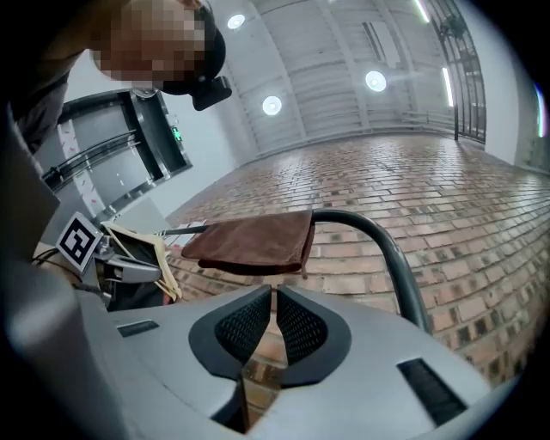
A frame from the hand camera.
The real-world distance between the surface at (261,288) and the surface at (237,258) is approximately 13 cm.
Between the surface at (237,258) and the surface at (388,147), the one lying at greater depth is the surface at (388,147).
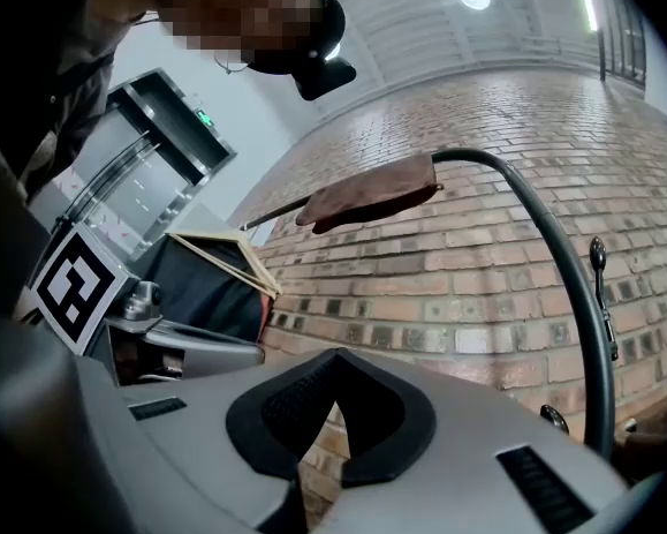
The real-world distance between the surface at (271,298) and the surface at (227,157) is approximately 262 cm.
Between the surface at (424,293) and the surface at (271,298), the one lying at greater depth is the surface at (271,298).
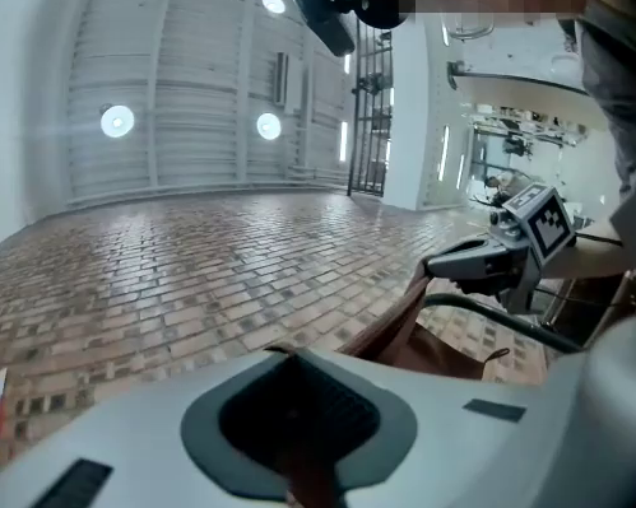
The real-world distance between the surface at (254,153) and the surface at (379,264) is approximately 443 cm.
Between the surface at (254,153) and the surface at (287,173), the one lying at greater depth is the surface at (287,173).
